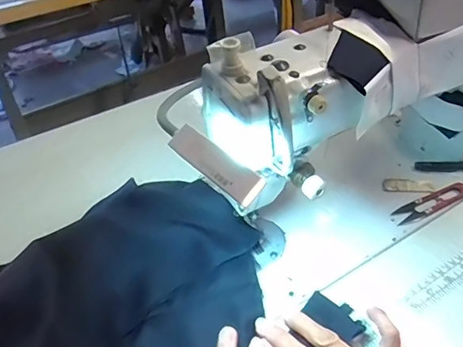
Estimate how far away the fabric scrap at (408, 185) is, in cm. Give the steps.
Edge pixels: (381, 185), (435, 187)
Actual size ≈ 6.6 cm
Apparent size = sqrt((435 - 381)^2 + (187 - 185)^2) = 54 px
Focal length ≈ 470 px
Depth = focal length * actual size / apparent size = 470 * 6.6 / 54 = 57.4 cm
